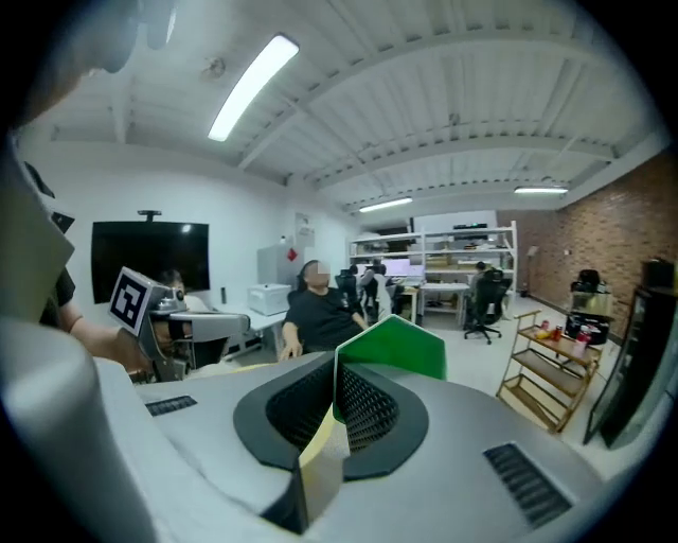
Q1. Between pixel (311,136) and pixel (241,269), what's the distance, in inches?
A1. About 110.0 in

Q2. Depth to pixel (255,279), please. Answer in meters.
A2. About 2.941 m

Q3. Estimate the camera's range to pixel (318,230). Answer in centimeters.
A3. About 430.4 cm

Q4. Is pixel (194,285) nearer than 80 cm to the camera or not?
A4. No

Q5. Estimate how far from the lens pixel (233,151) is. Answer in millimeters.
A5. About 2365 mm

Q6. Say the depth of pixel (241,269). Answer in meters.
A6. About 2.700 m

